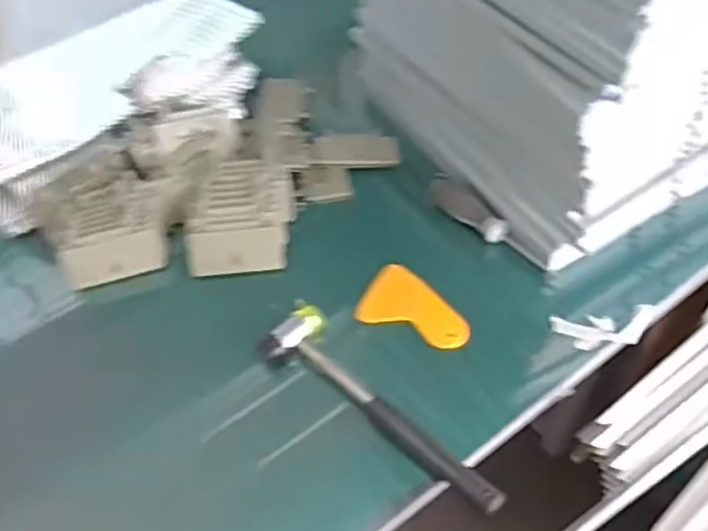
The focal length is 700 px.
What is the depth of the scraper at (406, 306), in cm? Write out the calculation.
Edge pixels: (361, 296), (471, 334)
Physical span parallel to the image plane ~ 10.8 cm
Span in pixels = sqrt((471 - 361)**2 + (334 - 296)**2) = 116 px
Depth = focal length * physical span / span in pixels = 700 * 10.8 / 116 = 65.2 cm
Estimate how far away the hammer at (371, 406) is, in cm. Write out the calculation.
Edge pixels: (288, 315), (489, 514)
Physical span parallel to the image plane ~ 23.3 cm
Span in pixels = sqrt((489 - 288)**2 + (514 - 315)**2) = 283 px
Depth = focal length * physical span / span in pixels = 700 * 23.3 / 283 = 57.6 cm
